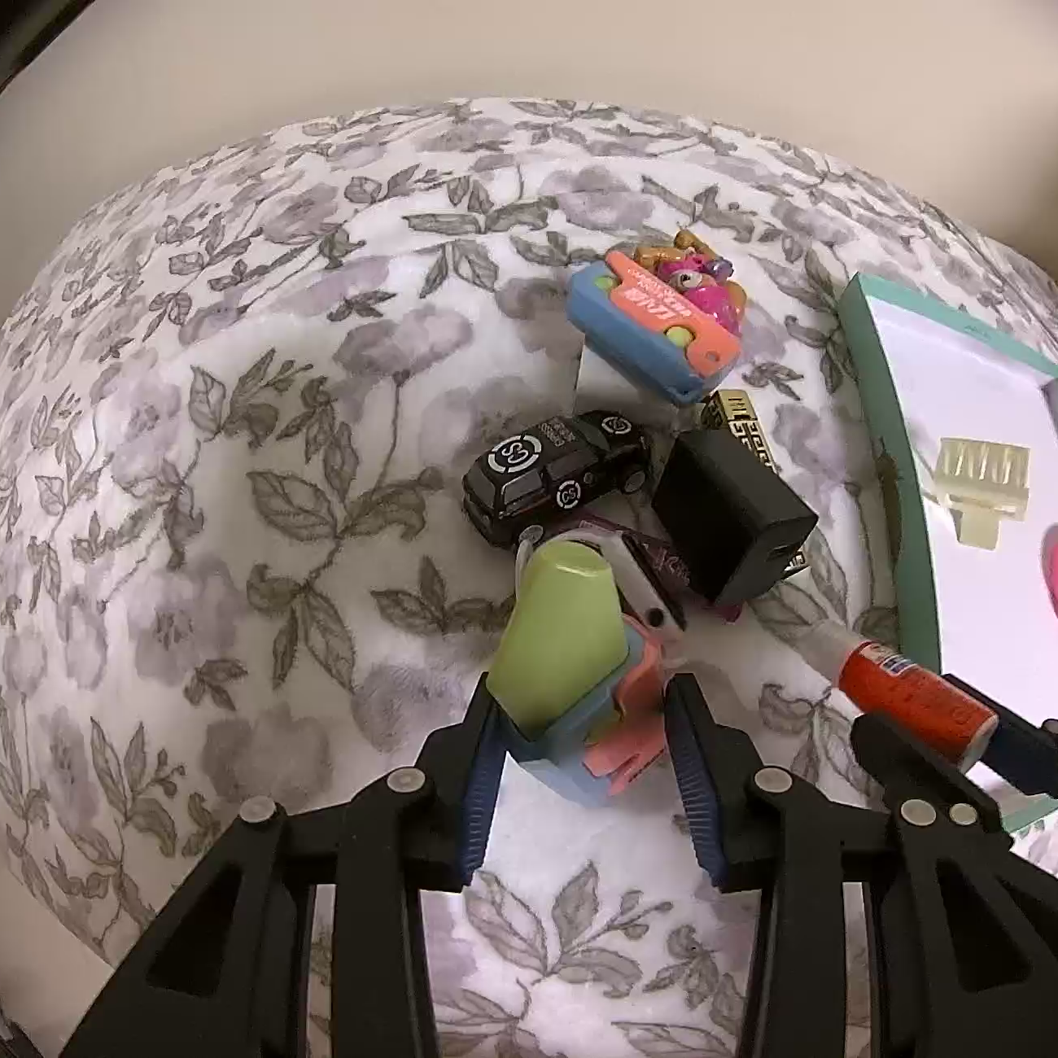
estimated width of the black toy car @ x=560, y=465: 3.3 centimetres
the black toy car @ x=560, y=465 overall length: 7.3 centimetres
